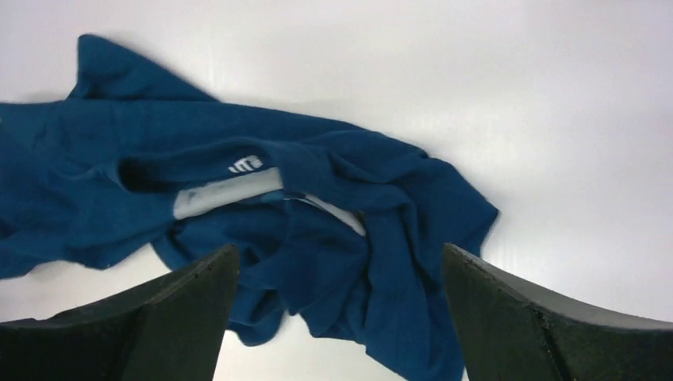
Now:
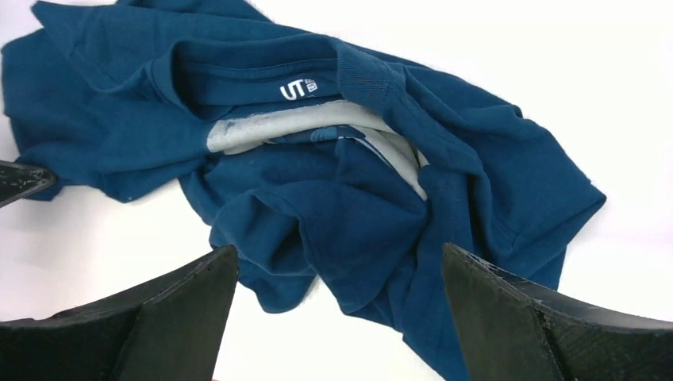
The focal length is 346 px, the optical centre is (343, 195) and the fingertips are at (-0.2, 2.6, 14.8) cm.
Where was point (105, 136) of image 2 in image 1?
[75, 214]
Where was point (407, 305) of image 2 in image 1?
[367, 321]
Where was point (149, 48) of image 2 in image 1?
[107, 133]
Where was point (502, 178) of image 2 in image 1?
[417, 207]
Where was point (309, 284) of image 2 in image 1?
[281, 317]
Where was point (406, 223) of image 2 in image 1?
[353, 255]
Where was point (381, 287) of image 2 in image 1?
[340, 310]
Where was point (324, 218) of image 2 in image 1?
[286, 262]
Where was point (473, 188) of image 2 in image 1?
[404, 218]
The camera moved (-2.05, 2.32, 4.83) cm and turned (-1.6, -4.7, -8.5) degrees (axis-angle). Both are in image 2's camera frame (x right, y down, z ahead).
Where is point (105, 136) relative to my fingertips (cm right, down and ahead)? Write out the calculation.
In image 1: (75, 214)
Lens distortion: small
With the camera's turn undone = (75, 214) rotated by (1.6, 4.7, 8.5) degrees = (118, 168)
Shift in y = 168 - 136 = 32 px
Pixels from centre = 168 - 195 = -27 px
Depth = (focal length * move down - pixels from centre * move ahead) / shift = (346 * 2.32 - (-27) * 4.83) / 32 = (802.72 - (-130.41)) / 32 = 933.13 / 32 = 29.2 cm
Right of the camera ~ -20.4 cm
Down from the camera ~ -5.0 cm
From the fingertips = (right, down, depth) - fingertips = (-20.4, -5.0, 29.2) - (-0.2, 2.6, 14.8) = (-20.2, -7.6, 14.4) cm
Between the fingers? no
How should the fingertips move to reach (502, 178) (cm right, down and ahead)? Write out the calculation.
In image 1: (417, 207)
Lens distortion: small
With the camera's turn undone = (417, 207) rotated by (1.6, 4.7, 8.5) degrees = (445, 211)
Shift in x = 445 - 502 = -57 px
Pixels from centre = 445 - 343 = 102 px
Depth = (focal length * move right - pixels from centre * move ahead) / shift = (346 * (-2.05) - 102 * 4.83) / (-57) = (-709.3 - 492.66) / (-57) = -1201.96 / (-57) = 21.1 cm
Right of the camera = (x - centre x) * depth / focal length = (502 - 343) * 21.1 / 346 = 9.7 cm
Down from the camera = (y - centre y) * depth / focal length = (178 - 195) * 21.1 / 346 = -1.0 cm
From the fingertips = (right, down, depth) - fingertips = (9.7, -1.0, 21.1) - (-0.2, 2.6, 14.8) = (9.9, -3.6, 6.3) cm
Between the fingers? no
